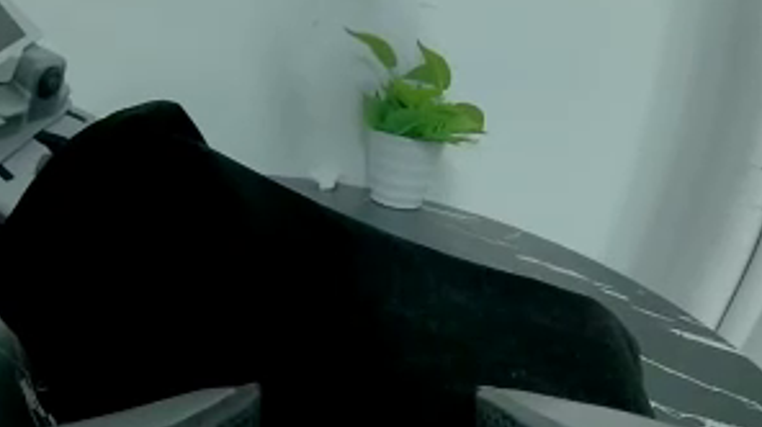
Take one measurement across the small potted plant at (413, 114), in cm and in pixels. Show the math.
True size ≈ 15.0 cm
Opposite edges: (365, 121), (475, 107)
Apparent size = √((475 − 365)² + (121 − 107)²) = 111 px
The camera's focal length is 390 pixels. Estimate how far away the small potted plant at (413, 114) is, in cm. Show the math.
Depth = focal length × true size / apparent size = 390 × 15.0 / 111 = 52.7 cm
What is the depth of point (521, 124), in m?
0.599
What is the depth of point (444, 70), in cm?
51.5
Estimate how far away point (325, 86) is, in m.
0.548
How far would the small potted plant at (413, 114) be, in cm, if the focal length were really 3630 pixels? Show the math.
Depth = focal length × true size / apparent size = 3630 × 15.0 / 111 = 490.5 cm
